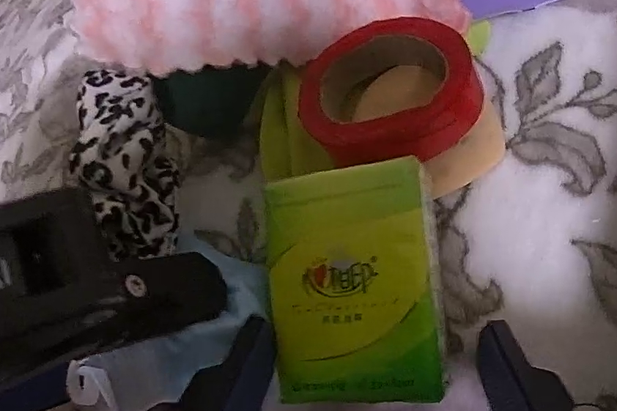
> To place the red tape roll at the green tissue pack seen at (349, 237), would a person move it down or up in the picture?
down
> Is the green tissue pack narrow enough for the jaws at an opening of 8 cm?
yes
